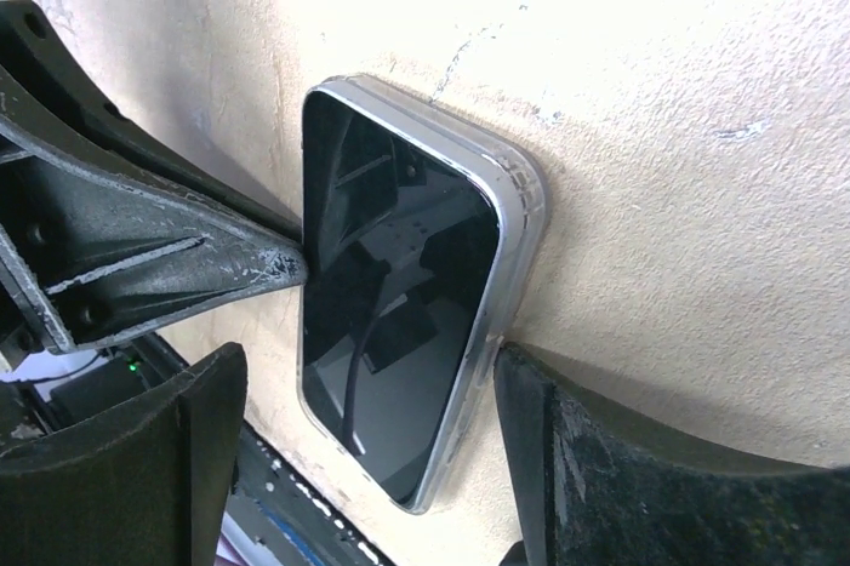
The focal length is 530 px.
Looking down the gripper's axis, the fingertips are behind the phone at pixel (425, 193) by 1.7cm.
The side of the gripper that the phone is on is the right.
